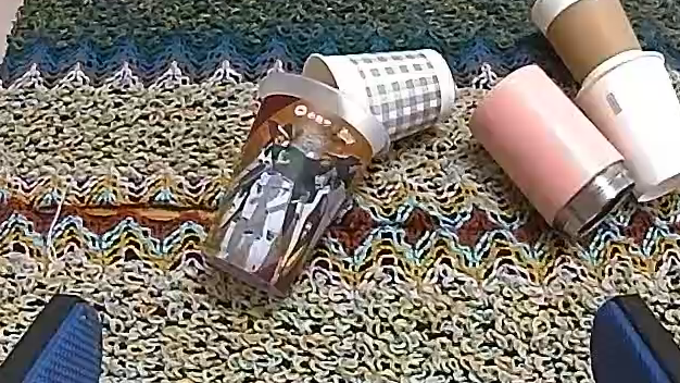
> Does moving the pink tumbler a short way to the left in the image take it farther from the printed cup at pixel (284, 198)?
no
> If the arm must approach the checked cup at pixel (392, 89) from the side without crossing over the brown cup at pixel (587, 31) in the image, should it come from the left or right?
left
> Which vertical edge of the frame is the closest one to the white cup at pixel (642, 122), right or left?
right
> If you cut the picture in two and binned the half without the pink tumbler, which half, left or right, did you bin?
left
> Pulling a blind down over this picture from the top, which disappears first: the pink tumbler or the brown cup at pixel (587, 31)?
the brown cup
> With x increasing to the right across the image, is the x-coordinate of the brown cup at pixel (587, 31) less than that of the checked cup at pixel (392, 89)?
no
